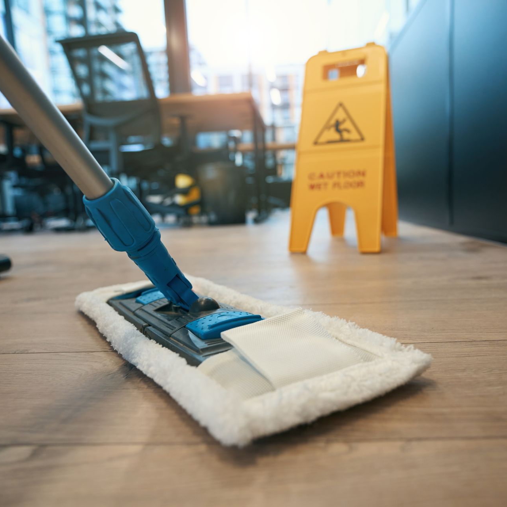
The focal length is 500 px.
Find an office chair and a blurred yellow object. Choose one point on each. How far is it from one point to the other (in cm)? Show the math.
Office chair: pixel (141, 126), depth ≈ 223.5 cm
Blurred yellow object: pixel (345, 147), depth ≈ 132.7 cm
Difference in the image plane ≈ 84.5 cm
Depth difference = 223.5 - 132.7 = 90.8 cm
Distance = √(difference in the image plane² + depth difference²) = √(84.5² + 90.8²) = 124.0 cm
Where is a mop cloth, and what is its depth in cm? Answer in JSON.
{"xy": [264, 363], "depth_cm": 49.6}
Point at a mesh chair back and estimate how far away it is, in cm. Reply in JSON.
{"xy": [115, 86], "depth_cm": 211.4}
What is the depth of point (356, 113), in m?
1.316
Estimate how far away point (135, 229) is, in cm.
57.2
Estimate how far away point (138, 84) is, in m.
2.121
